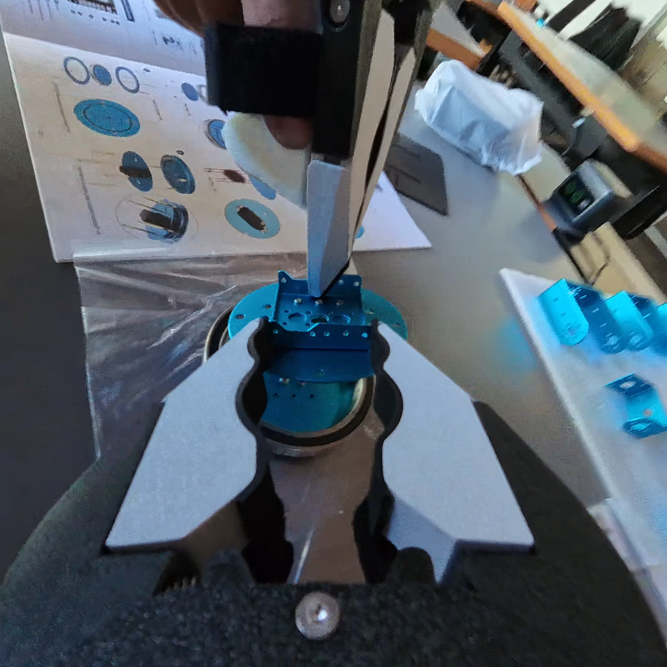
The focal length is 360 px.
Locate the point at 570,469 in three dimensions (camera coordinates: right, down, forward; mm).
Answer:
(166, 97, 252)

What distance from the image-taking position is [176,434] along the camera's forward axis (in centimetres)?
8.1

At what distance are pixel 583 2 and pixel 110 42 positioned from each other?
521.4 centimetres

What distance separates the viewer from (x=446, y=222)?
1.274 feet

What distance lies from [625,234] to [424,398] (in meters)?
2.234

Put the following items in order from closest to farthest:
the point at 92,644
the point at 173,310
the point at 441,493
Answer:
the point at 92,644, the point at 441,493, the point at 173,310

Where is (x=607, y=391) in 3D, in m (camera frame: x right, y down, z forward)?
(0.238, 0.052, 0.320)

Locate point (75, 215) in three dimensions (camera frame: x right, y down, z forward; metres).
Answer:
(-0.145, -0.065, 0.208)

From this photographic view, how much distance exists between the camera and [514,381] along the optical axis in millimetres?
284

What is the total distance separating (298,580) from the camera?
147 mm

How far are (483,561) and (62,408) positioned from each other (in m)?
0.167

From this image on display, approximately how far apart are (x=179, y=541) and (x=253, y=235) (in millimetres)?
227

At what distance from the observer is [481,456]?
0.252ft

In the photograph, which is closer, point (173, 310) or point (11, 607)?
point (11, 607)

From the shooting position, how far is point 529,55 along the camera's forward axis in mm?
1821

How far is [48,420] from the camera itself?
145 mm

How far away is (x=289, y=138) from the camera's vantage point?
134 mm

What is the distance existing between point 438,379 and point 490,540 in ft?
0.154

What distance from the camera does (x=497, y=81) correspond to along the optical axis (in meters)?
2.723

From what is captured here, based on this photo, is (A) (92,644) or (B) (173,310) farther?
(B) (173,310)

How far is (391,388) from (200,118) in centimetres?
30.7

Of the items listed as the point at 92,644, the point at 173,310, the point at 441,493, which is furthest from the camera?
the point at 173,310

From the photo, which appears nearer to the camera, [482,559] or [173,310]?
[482,559]
